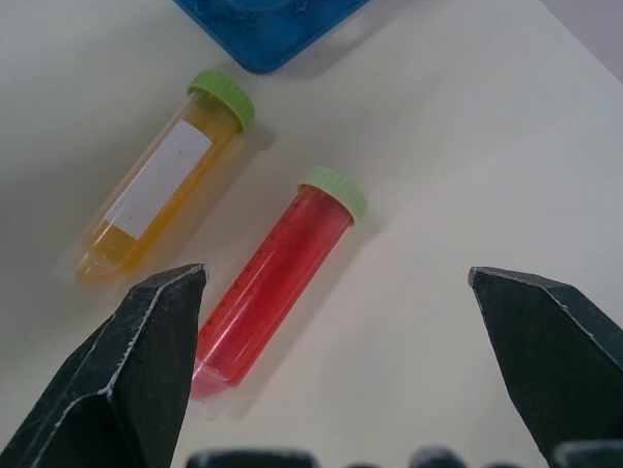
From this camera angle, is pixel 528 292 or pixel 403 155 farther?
pixel 403 155

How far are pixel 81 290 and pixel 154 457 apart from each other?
0.147m

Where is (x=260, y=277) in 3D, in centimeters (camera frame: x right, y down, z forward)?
(-2.2, 1.9, 17.9)

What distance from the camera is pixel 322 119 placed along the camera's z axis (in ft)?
0.754

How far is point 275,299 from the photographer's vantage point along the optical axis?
177 mm

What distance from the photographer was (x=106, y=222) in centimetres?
17.5

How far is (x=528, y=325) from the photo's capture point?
0.260 ft

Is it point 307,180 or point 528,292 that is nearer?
point 528,292

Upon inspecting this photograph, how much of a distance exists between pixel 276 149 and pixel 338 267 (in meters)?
0.071

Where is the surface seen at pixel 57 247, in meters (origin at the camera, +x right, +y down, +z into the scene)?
(-0.119, 0.006, 0.190)

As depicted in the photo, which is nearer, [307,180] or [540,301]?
[540,301]

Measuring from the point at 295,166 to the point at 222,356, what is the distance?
0.103 meters

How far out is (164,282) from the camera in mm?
79

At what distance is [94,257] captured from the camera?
0.177 m

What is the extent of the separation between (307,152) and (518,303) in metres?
0.157

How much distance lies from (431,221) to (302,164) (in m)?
0.076

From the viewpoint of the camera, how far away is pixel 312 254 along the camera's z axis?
0.603 ft

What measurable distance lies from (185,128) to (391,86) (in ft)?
0.416

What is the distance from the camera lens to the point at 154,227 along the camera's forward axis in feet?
0.606

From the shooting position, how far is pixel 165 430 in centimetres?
7.0

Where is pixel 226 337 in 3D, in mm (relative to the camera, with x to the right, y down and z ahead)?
(-35, 43, 171)
